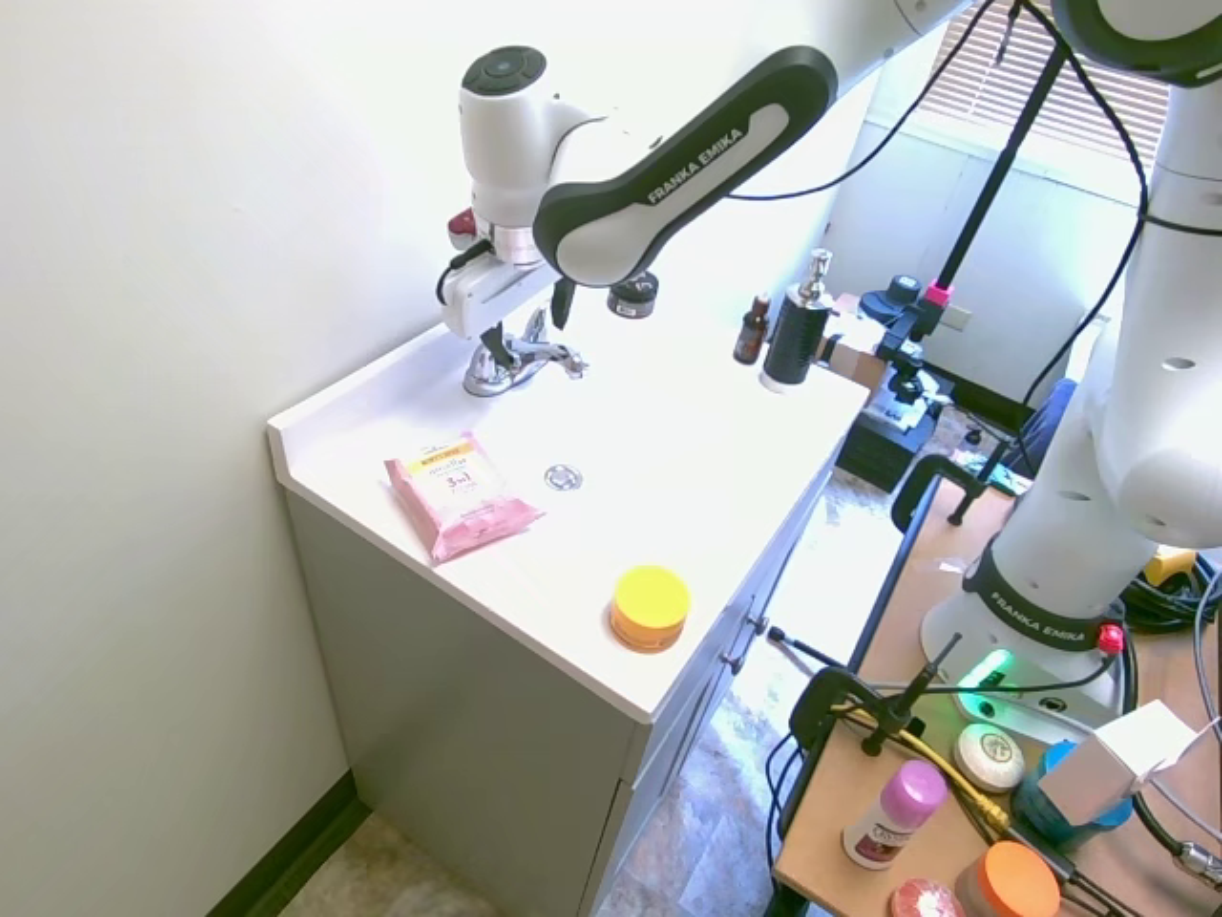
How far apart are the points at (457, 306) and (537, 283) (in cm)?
10.5
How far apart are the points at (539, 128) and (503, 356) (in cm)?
29.4
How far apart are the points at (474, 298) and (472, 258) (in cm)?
4.0
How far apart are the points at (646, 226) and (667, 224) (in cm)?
1.6
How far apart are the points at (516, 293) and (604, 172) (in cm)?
22.7
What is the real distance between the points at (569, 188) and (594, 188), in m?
0.02
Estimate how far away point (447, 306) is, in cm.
74.6
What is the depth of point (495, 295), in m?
0.76
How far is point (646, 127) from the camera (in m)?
0.63
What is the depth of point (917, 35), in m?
0.51
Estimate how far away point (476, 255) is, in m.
0.72
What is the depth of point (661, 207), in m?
0.56
